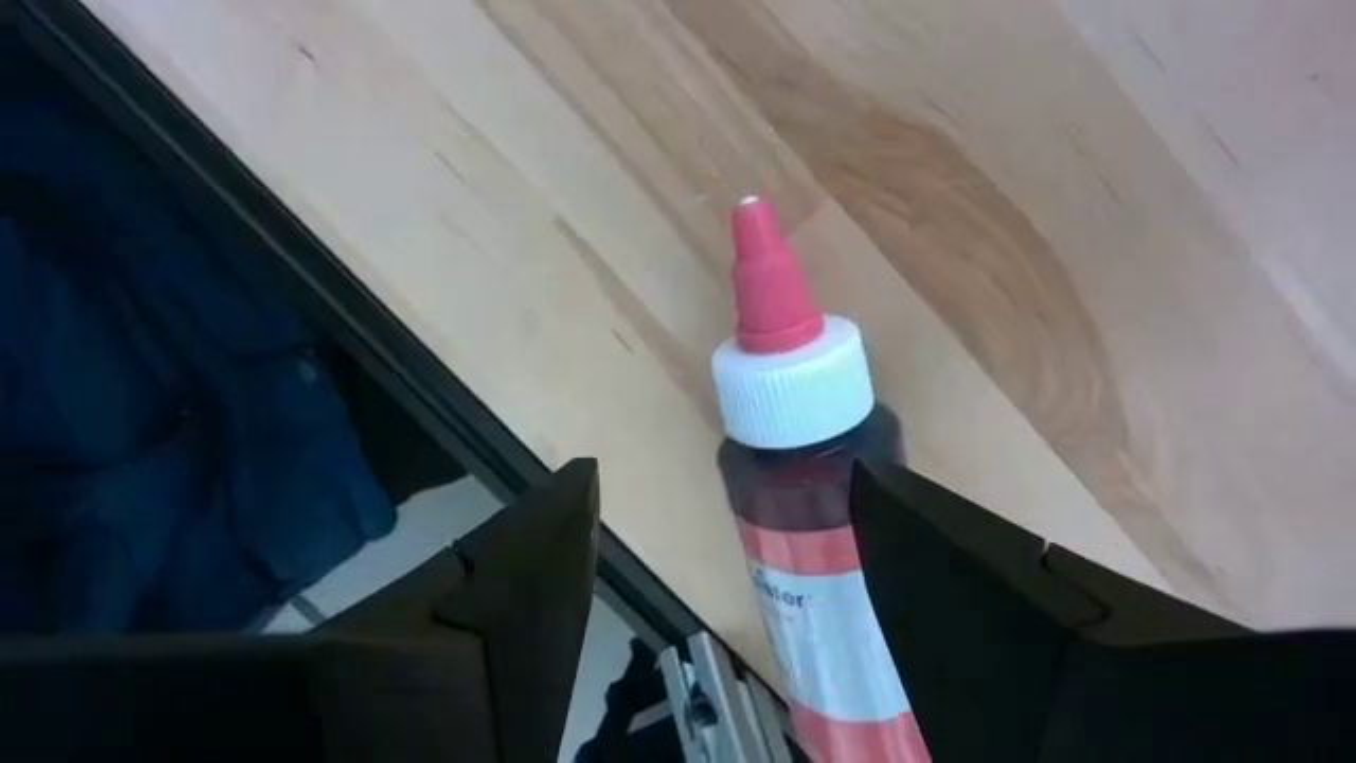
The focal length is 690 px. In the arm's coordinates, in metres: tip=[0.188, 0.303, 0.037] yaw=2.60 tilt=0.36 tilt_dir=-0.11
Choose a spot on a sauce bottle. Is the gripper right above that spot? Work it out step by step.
Sauce bottle: pixel (795, 458)
Spot straight below the gripper: (763, 444)
Error right in the picture ≈ 0.006 m
Error up in the picture ≈ -0.001 m
Picture right, in the arm's axes = (cos(yaw), sin(yaw)) = (cos(2.60), sin(2.60)) = (-0.857, 0.516)
Picture up, in the arm's axes = (-sin(yaw), cos(yaw)) = (-0.516, -0.857)
Move = error right * picture right + error up * picture up = 0.006 * (-0.857, 0.516) + (-0.001) * (-0.516, -0.857) = (-0.005, 0.004) m
Target = tip + move = (0.188, 0.303) + (-0.005, 0.004) = (0.183, 0.307) m
Length of the move = sqrt((-0.005)^2 + 0.004^2) = 0.006 m
Lined up (within 0.02 m)? 0.006 < 0.02, so yes
